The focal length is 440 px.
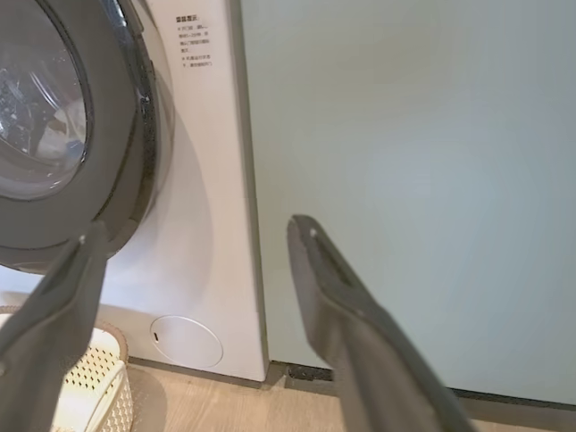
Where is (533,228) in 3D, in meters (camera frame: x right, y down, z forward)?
(0.218, 0.010, 0.446)

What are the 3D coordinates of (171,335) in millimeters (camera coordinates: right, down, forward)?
(-165, 170, 621)

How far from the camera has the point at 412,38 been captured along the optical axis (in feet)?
1.175

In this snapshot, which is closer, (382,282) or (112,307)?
(382,282)

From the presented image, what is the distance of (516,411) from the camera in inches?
25.79

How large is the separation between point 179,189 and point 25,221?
218 millimetres

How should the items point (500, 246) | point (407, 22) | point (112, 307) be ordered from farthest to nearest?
point (112, 307)
point (500, 246)
point (407, 22)

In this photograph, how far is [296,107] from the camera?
400 millimetres

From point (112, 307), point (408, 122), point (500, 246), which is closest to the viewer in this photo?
point (408, 122)

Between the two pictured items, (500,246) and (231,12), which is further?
(500,246)

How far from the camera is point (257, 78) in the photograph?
0.388 meters

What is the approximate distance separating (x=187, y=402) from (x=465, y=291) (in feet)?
1.336

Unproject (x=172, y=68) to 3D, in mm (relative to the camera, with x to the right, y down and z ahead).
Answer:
(-107, -139, 389)

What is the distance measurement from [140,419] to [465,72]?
23.23 inches

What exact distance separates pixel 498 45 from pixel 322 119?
5.64 inches

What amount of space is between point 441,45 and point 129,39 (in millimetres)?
252

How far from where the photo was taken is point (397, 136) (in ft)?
1.336

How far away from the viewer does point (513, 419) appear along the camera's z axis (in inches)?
25.58

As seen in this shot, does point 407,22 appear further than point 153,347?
No

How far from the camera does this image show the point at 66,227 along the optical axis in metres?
0.490

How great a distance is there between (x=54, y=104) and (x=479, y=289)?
496 mm

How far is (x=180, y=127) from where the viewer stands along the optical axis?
1.395ft

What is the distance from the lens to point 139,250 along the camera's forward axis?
53.5 centimetres
